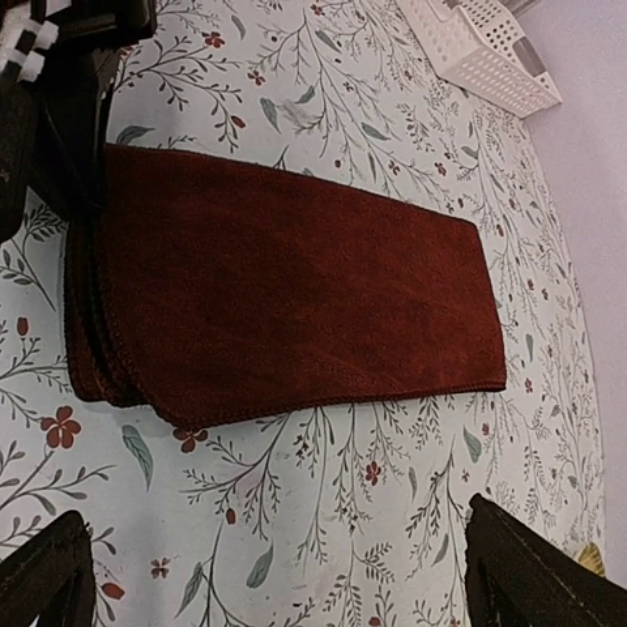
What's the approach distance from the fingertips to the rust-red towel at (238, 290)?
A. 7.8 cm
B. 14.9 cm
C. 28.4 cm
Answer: B. 14.9 cm
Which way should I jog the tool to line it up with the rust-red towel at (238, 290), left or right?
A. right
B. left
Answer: B. left
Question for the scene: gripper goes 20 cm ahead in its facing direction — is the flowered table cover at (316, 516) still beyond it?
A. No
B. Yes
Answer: A. No
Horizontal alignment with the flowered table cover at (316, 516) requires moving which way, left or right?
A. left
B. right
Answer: B. right
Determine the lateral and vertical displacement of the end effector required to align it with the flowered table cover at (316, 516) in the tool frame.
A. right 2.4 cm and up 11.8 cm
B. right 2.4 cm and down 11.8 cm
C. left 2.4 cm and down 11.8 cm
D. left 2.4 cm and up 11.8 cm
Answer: B. right 2.4 cm and down 11.8 cm
